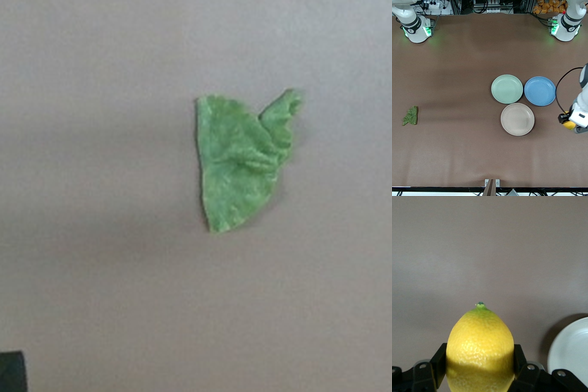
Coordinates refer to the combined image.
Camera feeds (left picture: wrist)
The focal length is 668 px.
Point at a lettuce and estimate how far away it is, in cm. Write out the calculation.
Pixel: (244, 161)
Edges: (199, 165), (288, 159)
Span in the image = sqrt((288 - 199)^2 + (165 - 159)^2) = 89 px
Physical span ≈ 7.7 cm
Distance = focal length * physical span / span in the image = 668 * 7.7 / 89 = 57.8 cm
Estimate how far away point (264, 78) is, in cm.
57.5
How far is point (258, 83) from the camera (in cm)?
57.5
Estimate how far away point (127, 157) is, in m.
0.579
